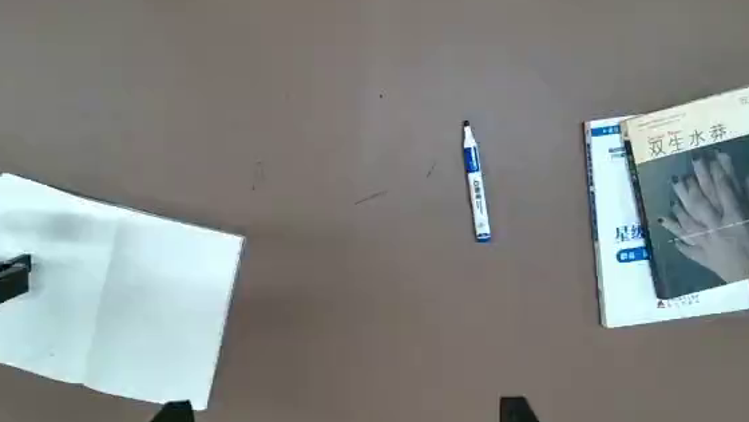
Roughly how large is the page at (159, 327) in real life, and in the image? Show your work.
Physical size ≈ 20.7 cm
Edges: (144, 399), (182, 224)
Size in pixels = √((182 − 144)² + (399 − 224)²) = 179 px
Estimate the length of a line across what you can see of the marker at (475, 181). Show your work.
Physical size ≈ 13.7 cm
Edges: (466, 120), (484, 241)
Size in pixels = √((484 − 466)² + (241 − 120)²) = 122 px
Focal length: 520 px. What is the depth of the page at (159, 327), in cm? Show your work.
Distance from the camera = focal length × physical size / size in pixels = 520 × 20.7 / 179 = 60.1 cm
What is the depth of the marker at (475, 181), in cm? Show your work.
Distance from the camera = focal length × physical size / size in pixels = 520 × 13.7 / 122 = 58.4 cm
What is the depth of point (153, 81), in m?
0.571
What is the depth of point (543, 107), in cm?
58.3
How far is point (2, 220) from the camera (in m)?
0.572
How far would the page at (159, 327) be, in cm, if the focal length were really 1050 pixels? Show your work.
Distance from the camera = focal length × physical size / size in pixels = 1050 × 20.7 / 179 = 121.4 cm
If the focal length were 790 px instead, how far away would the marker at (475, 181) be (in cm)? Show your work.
Distance from the camera = focal length × physical size / size in pixels = 790 × 13.7 / 122 = 88.7 cm
